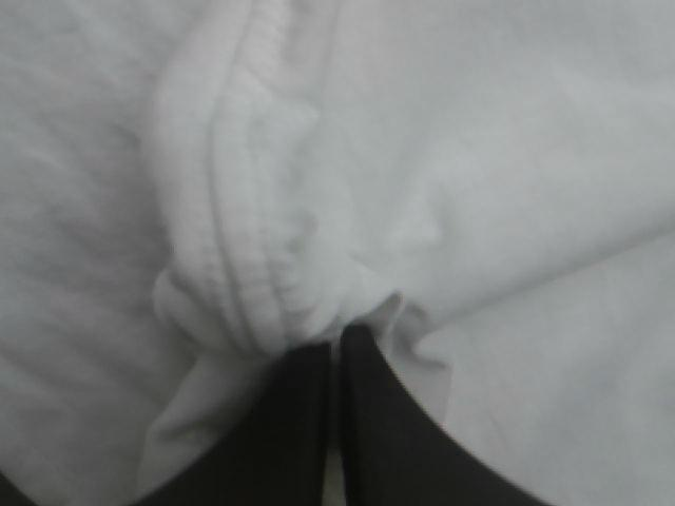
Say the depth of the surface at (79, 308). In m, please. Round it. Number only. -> 0.11
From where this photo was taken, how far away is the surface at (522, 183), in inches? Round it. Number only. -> 5
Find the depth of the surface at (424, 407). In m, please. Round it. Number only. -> 0.13
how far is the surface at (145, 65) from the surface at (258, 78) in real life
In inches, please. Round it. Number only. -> 1
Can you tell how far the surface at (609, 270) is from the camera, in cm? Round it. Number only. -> 14
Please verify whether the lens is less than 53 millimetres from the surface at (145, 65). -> No
